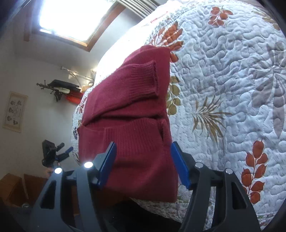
what depth is pixel (x=60, y=118) at
(Unit: metres) Round it.
2.1
Estimate the extra distance from the camera to pixel (x=79, y=68) compared with the bed at (x=232, y=89). (Unit: metres) Round it.
2.4
Ranking pixel (x=70, y=122) and pixel (x=189, y=68) by distance from the camera, which comes out farther?
pixel (x=70, y=122)
What's the as-the-crow-flies distance from the bed at (x=232, y=89) to pixel (x=68, y=128) in metres? Round it.
2.9
Distance of pixel (x=68, y=128) from the lens in metres? Round it.
2.2
how far pixel (x=70, y=122) from pixel (x=189, y=68)
(Unit: metres) Round it.
2.8
What distance is pixel (x=63, y=78) from the camera at in metres? Round it.
2.2
